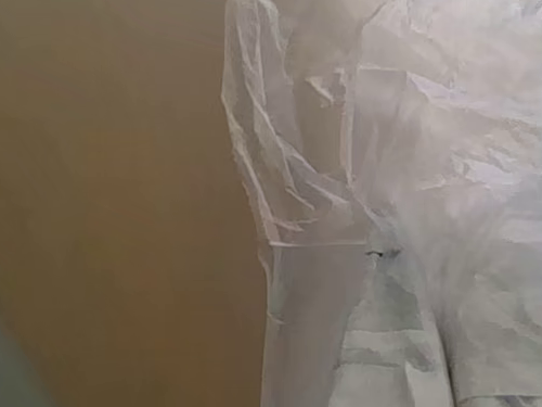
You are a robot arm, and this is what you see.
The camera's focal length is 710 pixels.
- Guess how far the point at (118, 25) is from the lens.
- 14.7 inches
- Tell me how far it is between the point at (63, 305) and the point at (128, 253).
- 2.7 inches
- depth check: the point at (63, 305) beyond the point at (128, 399)? Return a boolean.
- False
- Which object, the point at (18, 301) or the point at (128, 253), has more distance to the camera?
- The point at (128, 253)
